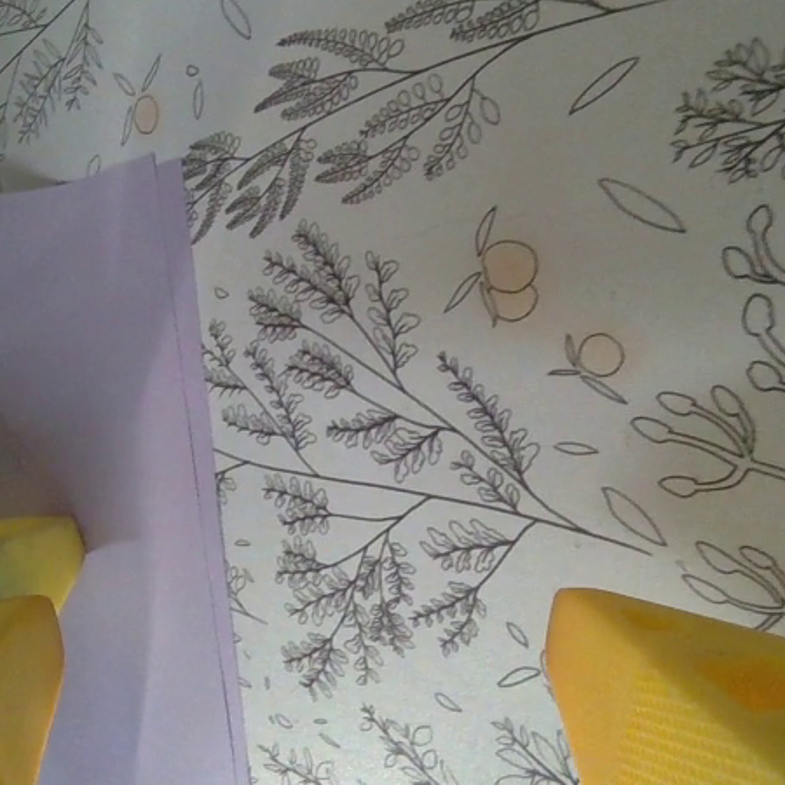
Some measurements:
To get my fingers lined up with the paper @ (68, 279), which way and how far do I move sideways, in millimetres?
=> left: 66 millimetres
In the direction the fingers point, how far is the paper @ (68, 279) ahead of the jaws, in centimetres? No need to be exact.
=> 12 centimetres
